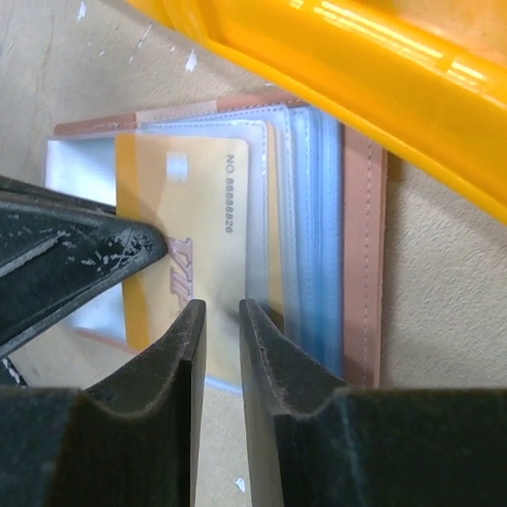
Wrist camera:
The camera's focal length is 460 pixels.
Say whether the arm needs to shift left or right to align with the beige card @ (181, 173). left
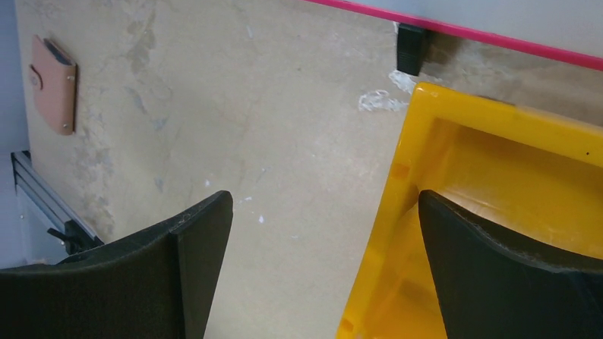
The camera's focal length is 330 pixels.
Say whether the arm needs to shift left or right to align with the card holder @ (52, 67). left
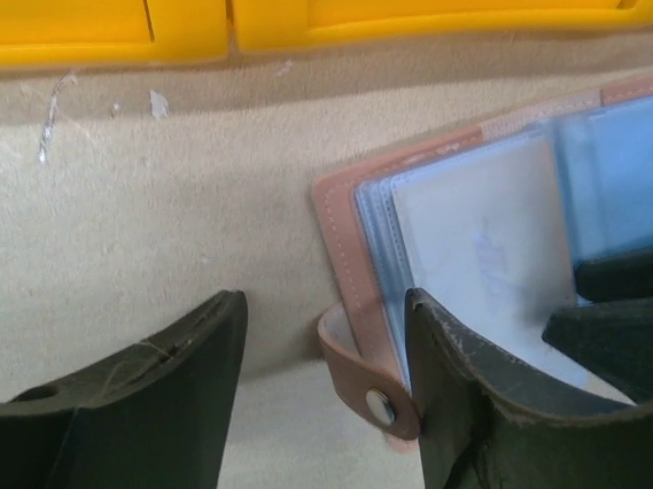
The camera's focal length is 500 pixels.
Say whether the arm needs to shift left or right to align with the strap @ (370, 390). right
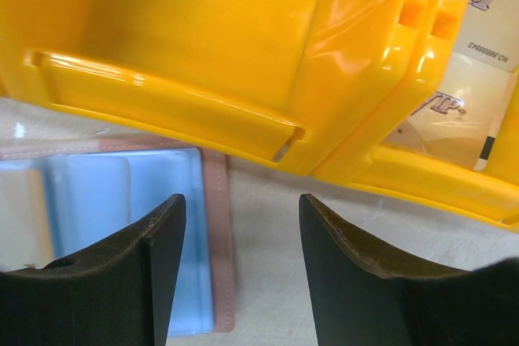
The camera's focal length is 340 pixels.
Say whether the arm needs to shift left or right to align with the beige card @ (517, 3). right
